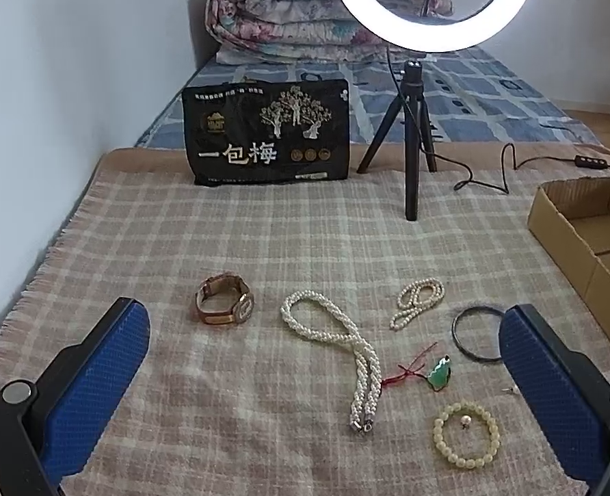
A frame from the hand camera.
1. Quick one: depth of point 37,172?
47.6 cm or so.
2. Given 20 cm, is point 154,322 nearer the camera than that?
no
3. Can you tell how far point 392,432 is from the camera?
Point 392,432 sits about 31.8 cm away.
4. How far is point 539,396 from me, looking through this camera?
Estimated at 8.5 cm.
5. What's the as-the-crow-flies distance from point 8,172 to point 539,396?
They're about 54.0 cm apart.
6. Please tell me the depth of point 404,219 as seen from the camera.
Roughly 54.4 cm.
